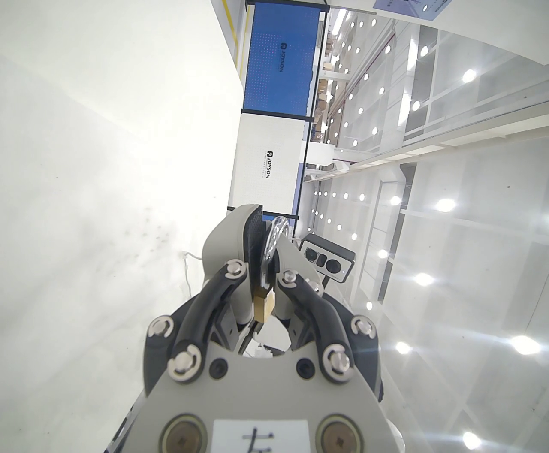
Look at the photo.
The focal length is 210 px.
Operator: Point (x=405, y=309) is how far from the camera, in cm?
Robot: 685.6 centimetres
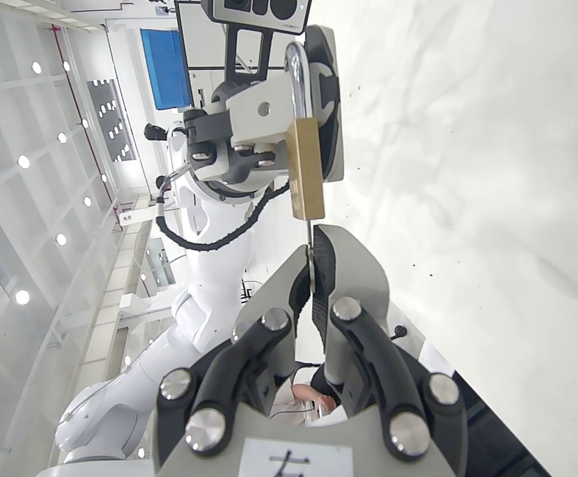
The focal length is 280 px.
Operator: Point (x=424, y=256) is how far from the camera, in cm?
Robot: 28.9 centimetres
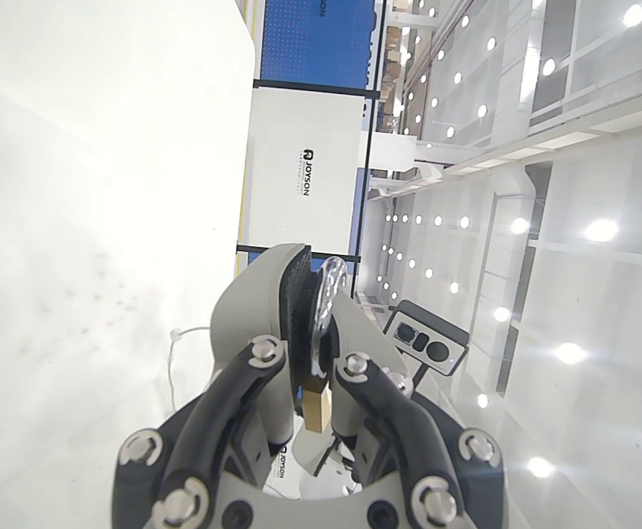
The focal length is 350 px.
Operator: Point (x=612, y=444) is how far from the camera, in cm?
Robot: 533.9 centimetres
